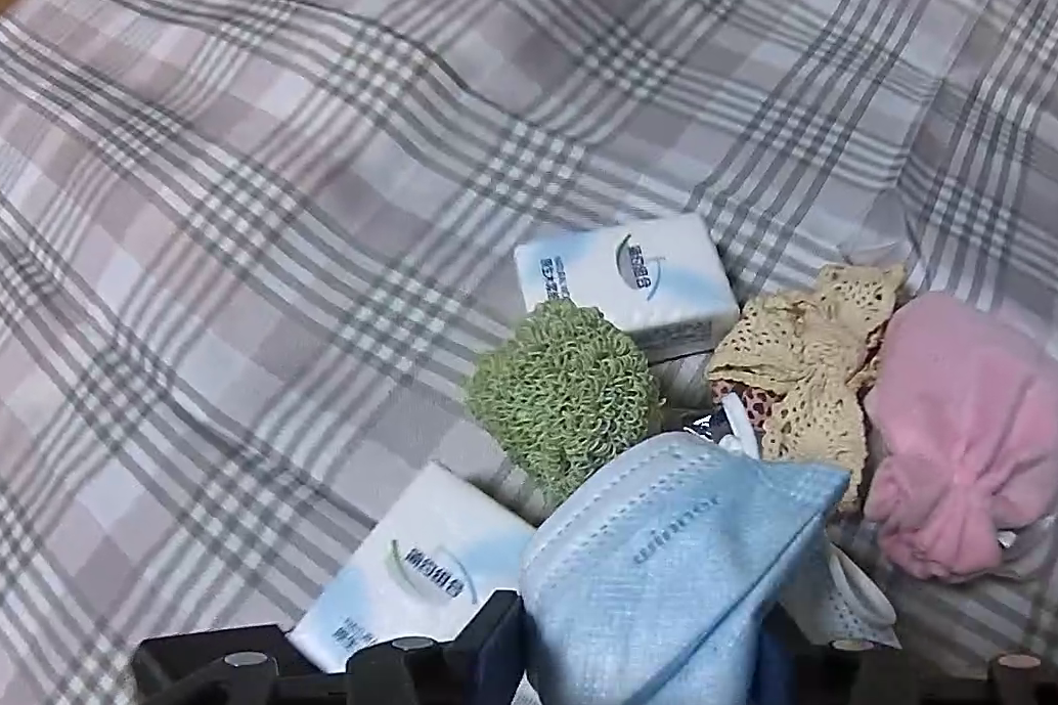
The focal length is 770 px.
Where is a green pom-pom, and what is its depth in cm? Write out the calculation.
Position in the image: (566, 395)
Endpoints: (504, 450), (630, 338)
Size in pixels = √((630 - 504)² + (450 - 338)²) = 169 px
True size ≈ 4.9 cm
Depth = focal length × true size / size in pixels = 770 × 4.9 / 169 = 22.3 cm
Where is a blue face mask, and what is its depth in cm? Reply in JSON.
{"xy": [651, 579], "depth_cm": 12.7}
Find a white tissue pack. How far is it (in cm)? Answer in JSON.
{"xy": [657, 279], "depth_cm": 26.4}
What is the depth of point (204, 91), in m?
0.321
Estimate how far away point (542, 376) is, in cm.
21.0
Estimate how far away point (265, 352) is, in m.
0.285
